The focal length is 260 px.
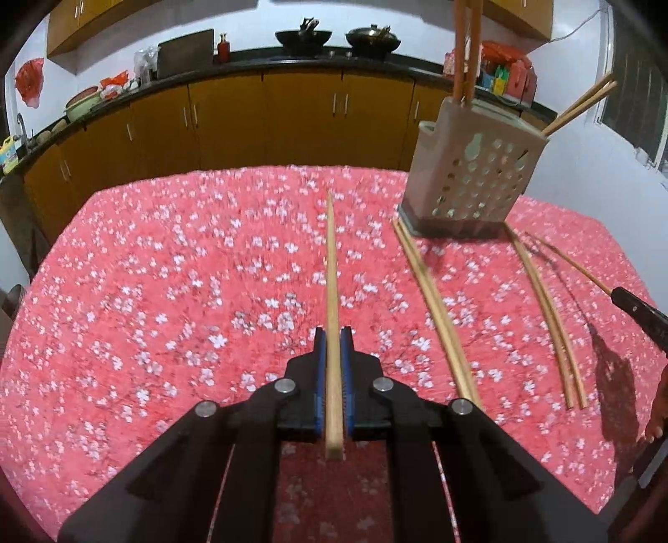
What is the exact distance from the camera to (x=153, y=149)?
1.043 meters

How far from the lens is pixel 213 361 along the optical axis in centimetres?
15.2

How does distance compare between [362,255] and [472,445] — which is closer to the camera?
[472,445]

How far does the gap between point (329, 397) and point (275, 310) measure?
0.346 feet

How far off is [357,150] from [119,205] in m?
1.254

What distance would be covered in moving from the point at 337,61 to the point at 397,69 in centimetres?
29.9

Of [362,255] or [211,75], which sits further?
[211,75]

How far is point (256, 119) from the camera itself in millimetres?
1072

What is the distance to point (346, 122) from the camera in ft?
3.796

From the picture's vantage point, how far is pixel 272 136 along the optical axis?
1.163 meters

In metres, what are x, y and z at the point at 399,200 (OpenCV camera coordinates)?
(0.081, -0.087, 0.297)

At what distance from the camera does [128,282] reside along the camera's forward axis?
186mm

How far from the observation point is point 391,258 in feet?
0.757

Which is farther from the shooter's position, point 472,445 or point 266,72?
point 266,72

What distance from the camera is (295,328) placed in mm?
177

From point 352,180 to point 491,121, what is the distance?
0.642ft

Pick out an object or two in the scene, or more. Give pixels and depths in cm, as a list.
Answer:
- floral tablecloth (167, 293): 18.5 cm

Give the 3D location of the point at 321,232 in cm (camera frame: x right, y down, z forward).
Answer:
(-1.1, -4.0, 24.8)
